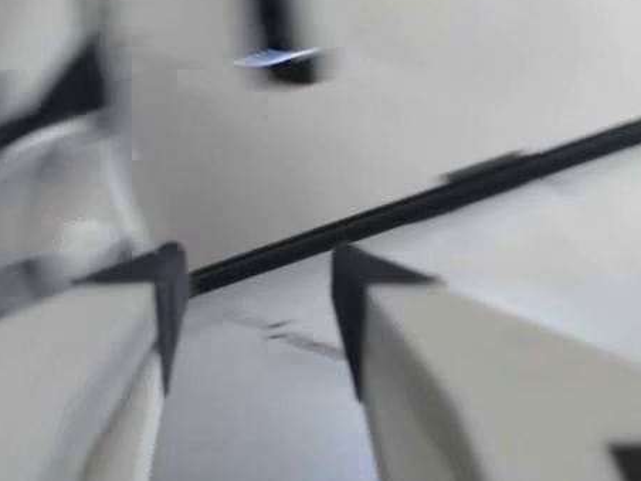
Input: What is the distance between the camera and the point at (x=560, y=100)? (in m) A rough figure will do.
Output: 0.83m
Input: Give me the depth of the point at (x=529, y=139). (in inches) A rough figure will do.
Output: 33in
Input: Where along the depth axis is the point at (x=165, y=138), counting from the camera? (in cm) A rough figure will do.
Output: 79cm
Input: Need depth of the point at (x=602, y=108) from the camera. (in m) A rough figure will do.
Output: 0.85m
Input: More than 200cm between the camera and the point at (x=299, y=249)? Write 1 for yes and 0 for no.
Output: 0
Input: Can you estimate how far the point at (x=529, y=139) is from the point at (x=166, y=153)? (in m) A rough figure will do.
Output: 0.33m
